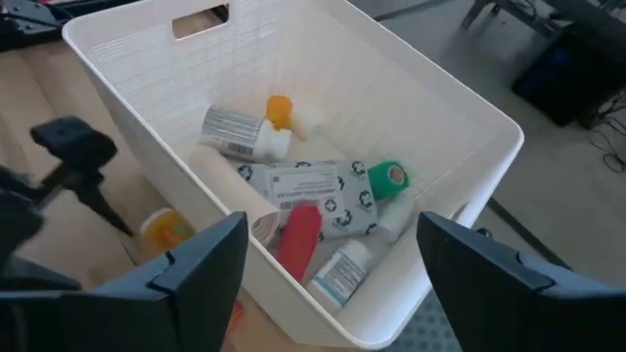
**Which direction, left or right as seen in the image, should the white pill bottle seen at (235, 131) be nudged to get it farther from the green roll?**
left

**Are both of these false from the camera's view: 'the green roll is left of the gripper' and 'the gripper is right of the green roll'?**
yes

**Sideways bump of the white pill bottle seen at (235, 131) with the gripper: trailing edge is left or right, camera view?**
right

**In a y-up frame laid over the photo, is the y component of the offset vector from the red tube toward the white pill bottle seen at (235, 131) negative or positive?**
positive

